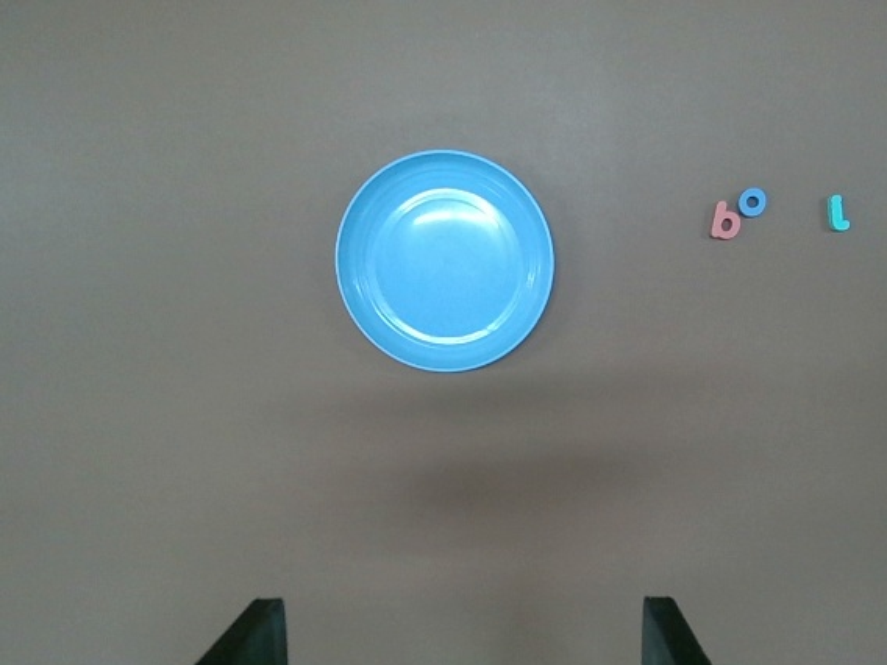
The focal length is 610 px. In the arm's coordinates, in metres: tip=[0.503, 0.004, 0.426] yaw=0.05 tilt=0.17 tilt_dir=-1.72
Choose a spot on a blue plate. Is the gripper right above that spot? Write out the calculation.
Blue plate: pixel (445, 258)
Going straight down, the gripper lands at: (508, 334)
Offset right in the picture ≈ -0.057 m
Offset up in the picture ≈ 0.071 m
Picture right, in the arm's axes = (cos(yaw), sin(yaw)) = (cos(0.05), sin(0.05)) = (0.999, 0.050)
Picture up, in the arm's axes = (-sin(yaw), cos(yaw)) = (-0.050, 0.999)
Move = offset right * picture right + offset up * picture up = -0.057 * (0.999, 0.050) + 0.071 * (-0.050, 0.999) = (-0.060, 0.068) m
New position = tip + move = (0.503, 0.004) + (-0.060, 0.068) = (0.443, 0.072) m
Distance to move = sqrt((-0.060)^2 + 0.068^2) = 0.091 m
Lined up (within 0.02 m)? 0.091 >= 0.02, so no
